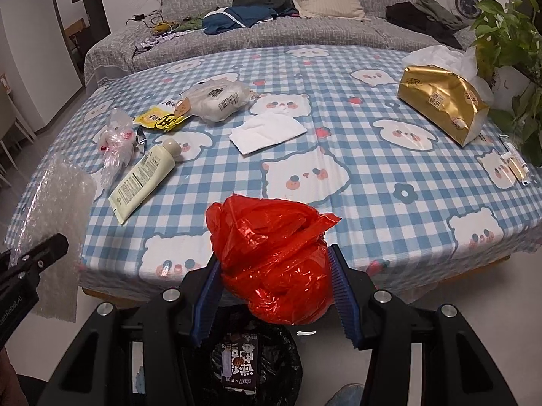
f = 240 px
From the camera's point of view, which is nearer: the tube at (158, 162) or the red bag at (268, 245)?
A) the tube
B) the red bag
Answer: B
